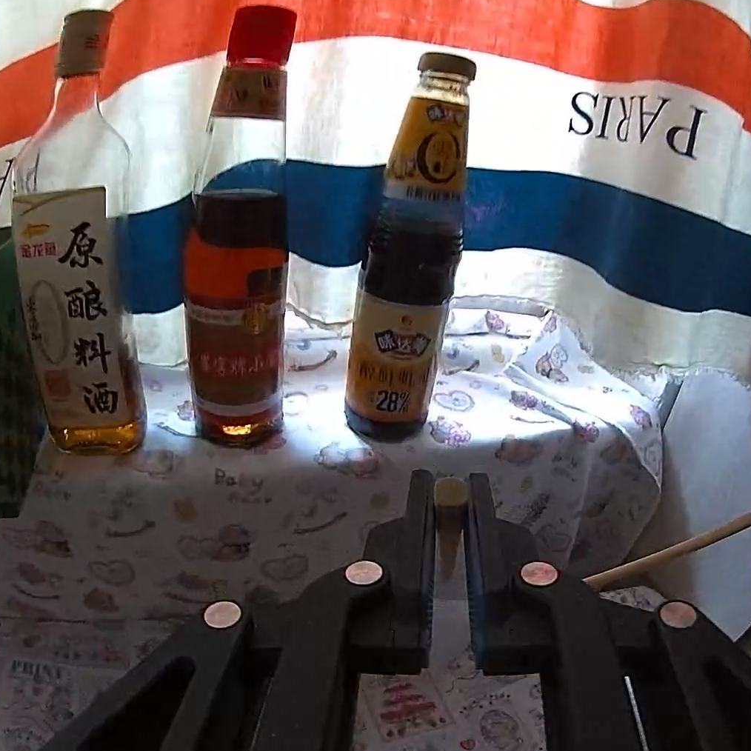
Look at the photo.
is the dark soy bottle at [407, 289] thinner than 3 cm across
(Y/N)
N
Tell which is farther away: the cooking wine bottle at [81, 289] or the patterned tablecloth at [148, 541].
Probably the patterned tablecloth.
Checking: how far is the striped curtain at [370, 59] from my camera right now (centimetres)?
20.7 cm.
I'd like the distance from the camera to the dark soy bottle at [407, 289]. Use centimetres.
About 25.3 cm.
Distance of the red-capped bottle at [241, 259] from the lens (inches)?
Approximately 8.5 in.
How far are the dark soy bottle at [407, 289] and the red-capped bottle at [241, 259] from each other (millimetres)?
That's roughly 94 mm.
